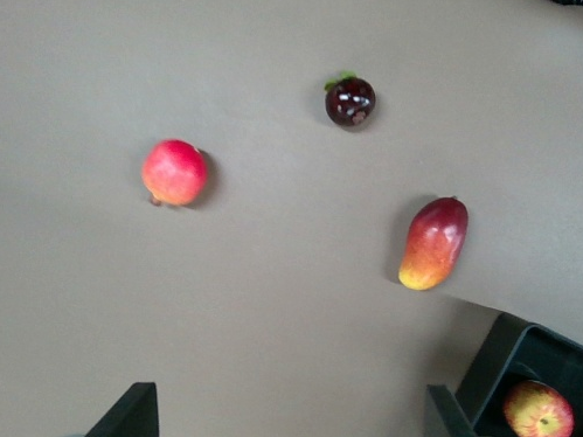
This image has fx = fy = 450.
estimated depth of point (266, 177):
60.4 cm
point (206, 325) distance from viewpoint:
62.0 cm
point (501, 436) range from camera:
57.4 cm
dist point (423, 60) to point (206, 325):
45.1 cm
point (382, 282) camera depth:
58.9 cm
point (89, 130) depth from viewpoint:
63.0 cm
